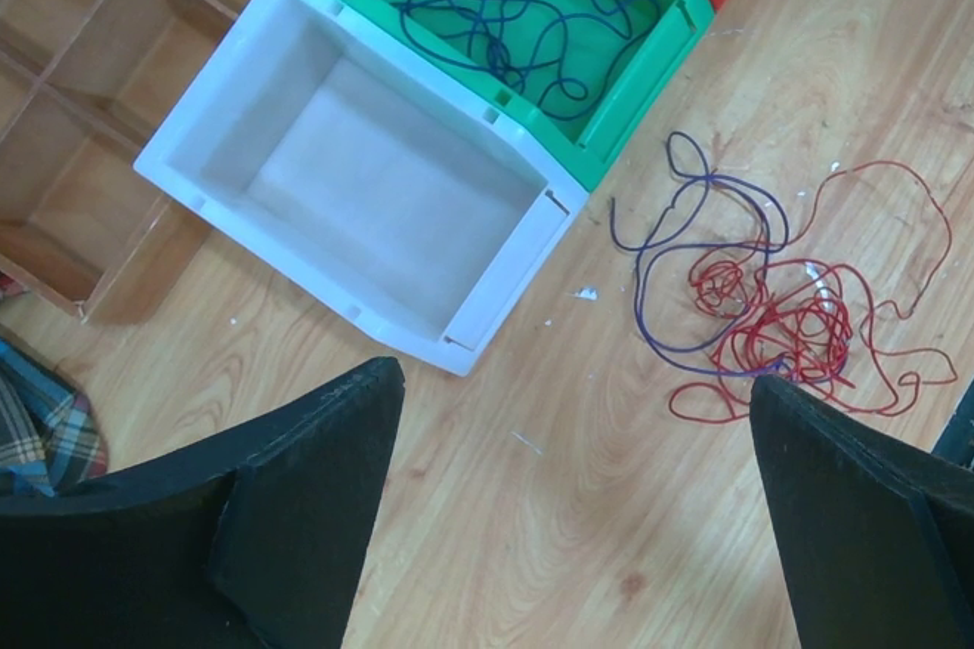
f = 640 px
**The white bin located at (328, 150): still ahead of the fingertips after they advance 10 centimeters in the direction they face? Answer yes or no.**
yes

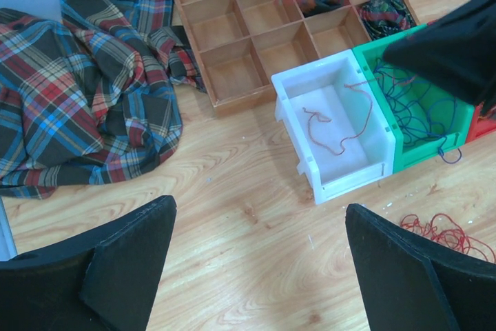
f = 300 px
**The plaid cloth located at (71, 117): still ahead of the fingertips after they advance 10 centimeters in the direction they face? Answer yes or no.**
yes

